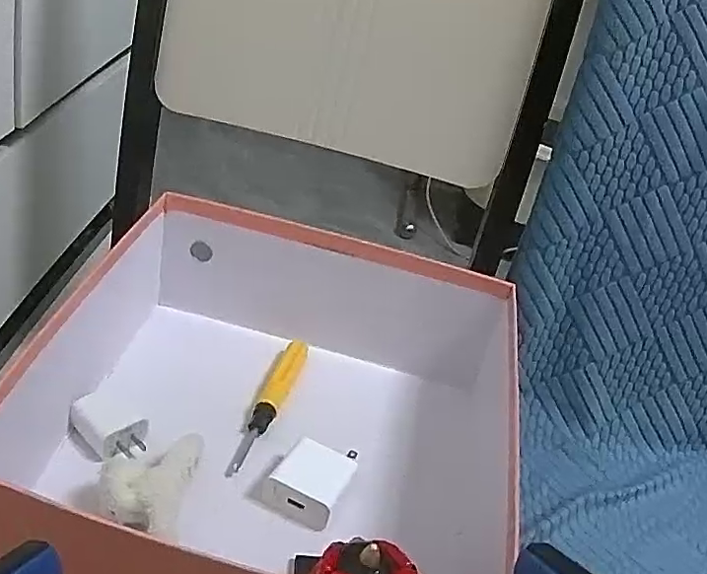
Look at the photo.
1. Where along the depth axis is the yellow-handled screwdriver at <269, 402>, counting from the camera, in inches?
about 22.6 in
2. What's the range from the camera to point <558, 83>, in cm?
about 54.8 cm
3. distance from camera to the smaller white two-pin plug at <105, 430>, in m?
about 0.497 m
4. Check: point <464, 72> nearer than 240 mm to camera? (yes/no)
no
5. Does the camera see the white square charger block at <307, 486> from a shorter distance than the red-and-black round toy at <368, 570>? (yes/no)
no
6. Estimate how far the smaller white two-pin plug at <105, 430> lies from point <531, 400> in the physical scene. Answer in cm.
about 37.4 cm
